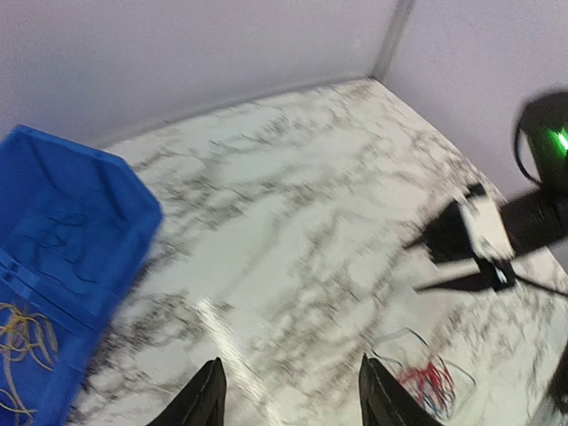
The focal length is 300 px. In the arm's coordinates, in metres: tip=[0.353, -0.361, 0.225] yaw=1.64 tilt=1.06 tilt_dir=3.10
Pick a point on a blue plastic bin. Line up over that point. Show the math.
Blue plastic bin: pixel (80, 217)
Where the gripper would land: (254, 395)
Gap right in the image ~ -0.247 m
Gap up in the image ~ 0.187 m
Image right, in the arm's axes = (cos(yaw), sin(yaw)) = (cos(1.64), sin(1.64)) = (-0.069, 0.998)
Image up, in the arm's axes = (-sin(yaw), cos(yaw)) = (-0.998, -0.069)
Move = gap right * image right + gap up * image up = -0.247 * (-0.069, 0.998) + 0.187 * (-0.998, -0.069) = (-0.170, -0.259) m
Goal = tip + move = (0.353, -0.361) + (-0.170, -0.259) = (0.183, -0.620) m
Length of the move = sqrt((-0.170)**2 + (-0.259)**2) = 0.310 m
Lined up already (within 0.02 m)? 0.310 >= 0.02, so no
